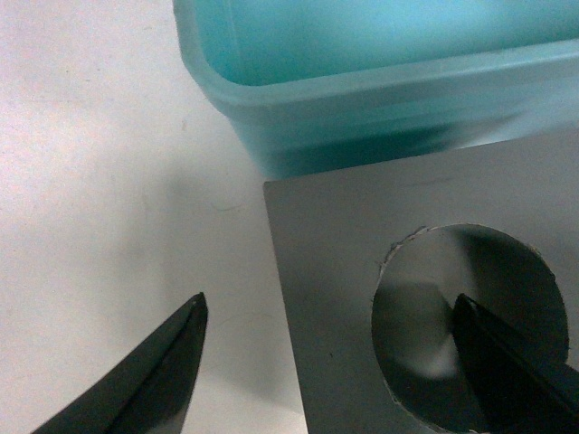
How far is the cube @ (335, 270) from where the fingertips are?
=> Estimated at 1.5 cm.
